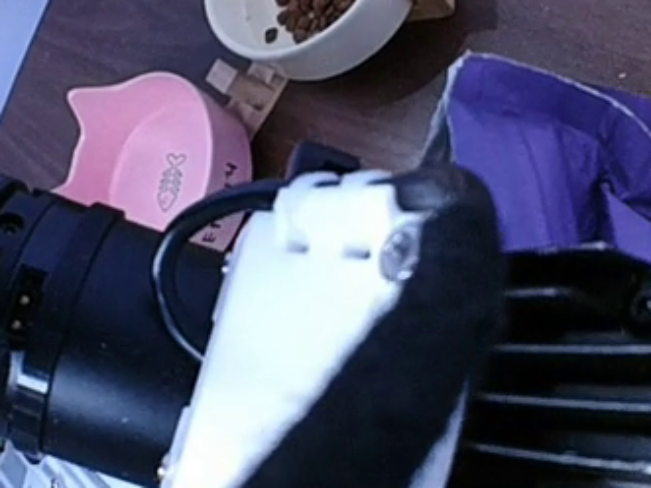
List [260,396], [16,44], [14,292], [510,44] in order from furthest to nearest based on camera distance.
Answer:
[16,44]
[510,44]
[14,292]
[260,396]

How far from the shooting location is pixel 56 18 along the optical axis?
0.565m

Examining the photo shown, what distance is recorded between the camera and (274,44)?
0.376m

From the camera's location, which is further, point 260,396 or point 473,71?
point 473,71

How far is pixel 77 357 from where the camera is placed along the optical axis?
0.118 m

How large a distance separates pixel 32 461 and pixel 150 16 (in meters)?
0.362

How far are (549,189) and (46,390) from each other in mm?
111

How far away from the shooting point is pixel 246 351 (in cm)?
8.5

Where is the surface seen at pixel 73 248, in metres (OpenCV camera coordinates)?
(-0.049, 0.001, 0.125)

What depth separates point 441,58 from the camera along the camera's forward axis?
1.133ft

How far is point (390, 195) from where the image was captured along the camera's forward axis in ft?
0.252

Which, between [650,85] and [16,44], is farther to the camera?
[16,44]

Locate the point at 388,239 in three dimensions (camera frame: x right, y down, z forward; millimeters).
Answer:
(7, -1, 74)

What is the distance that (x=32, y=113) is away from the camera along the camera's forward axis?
55.7 centimetres

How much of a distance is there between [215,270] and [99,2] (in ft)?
1.583

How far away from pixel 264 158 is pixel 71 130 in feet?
0.694

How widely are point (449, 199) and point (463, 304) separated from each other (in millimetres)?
12

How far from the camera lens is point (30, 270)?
0.393ft

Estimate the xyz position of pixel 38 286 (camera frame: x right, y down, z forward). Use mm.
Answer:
(-55, 9, 120)

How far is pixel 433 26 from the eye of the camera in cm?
35.0

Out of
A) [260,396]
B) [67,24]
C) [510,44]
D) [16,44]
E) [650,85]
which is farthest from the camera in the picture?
[16,44]

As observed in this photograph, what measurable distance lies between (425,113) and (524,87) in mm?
211

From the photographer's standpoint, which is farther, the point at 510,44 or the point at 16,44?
the point at 16,44
